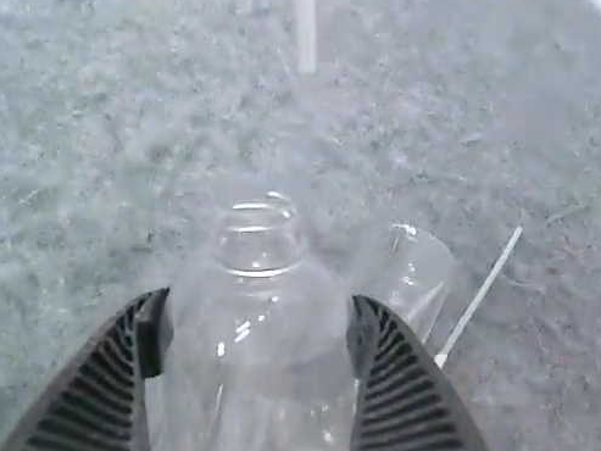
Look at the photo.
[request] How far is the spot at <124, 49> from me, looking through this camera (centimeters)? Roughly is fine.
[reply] Somewhere near 27 cm.
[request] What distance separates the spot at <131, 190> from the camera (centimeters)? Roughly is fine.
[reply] Estimated at 24 cm.
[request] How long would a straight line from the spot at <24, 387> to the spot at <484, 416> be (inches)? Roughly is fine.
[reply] Looks like 7 in.
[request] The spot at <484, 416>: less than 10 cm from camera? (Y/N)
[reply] N
